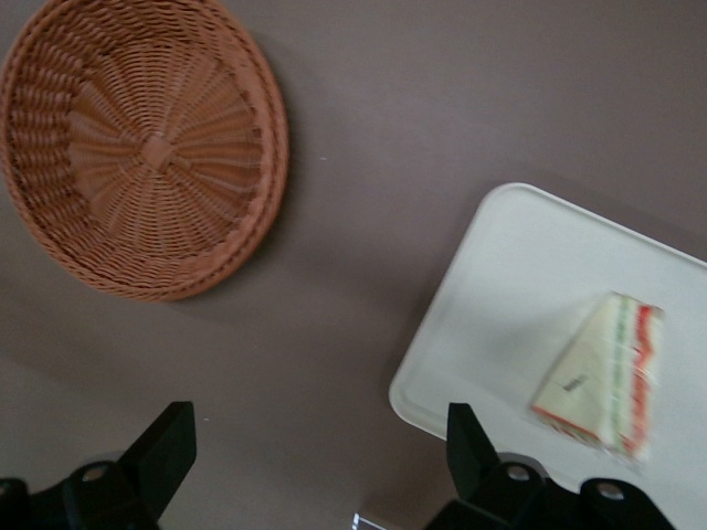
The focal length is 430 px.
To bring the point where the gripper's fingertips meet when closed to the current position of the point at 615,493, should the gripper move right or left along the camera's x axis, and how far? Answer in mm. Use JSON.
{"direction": "right", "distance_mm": 69}

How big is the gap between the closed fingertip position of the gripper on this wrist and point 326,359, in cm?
30.1

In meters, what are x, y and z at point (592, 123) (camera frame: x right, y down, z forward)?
(0.209, -0.131, 0.378)

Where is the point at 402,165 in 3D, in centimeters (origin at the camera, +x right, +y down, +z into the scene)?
(4.4, -10.1, 41.1)

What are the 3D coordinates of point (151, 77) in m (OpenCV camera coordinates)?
(-0.204, -0.193, 0.425)

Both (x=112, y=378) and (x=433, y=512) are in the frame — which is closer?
(x=433, y=512)

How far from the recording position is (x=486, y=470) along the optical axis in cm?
11.0

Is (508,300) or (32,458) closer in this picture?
(508,300)

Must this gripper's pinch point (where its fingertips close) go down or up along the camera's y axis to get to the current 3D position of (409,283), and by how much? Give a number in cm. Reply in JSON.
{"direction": "up", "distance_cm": 4.0}

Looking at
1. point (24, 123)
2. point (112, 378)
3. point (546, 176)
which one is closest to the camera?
point (546, 176)

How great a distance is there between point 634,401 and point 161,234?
504 mm

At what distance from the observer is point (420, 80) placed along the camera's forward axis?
1.295ft

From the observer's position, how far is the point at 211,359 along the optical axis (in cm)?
48.4

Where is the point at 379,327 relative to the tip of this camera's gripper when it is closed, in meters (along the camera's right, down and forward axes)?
(0.036, 0.006, 0.281)

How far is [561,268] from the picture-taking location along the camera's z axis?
1.319 feet

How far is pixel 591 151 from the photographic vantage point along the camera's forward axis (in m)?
0.382

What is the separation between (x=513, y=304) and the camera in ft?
1.363

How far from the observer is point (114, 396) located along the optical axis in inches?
20.30

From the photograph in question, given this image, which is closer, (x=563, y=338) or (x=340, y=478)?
(x=563, y=338)

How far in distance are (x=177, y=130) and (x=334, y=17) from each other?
18.9cm

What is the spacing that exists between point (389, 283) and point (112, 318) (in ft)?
1.072

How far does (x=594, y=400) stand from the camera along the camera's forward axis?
1.375 ft

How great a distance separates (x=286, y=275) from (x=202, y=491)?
297mm

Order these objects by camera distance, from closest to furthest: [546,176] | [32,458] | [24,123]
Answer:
[546,176] < [24,123] < [32,458]

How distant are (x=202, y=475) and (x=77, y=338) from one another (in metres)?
0.223

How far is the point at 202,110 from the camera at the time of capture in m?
0.421

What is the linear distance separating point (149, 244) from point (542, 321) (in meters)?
0.411
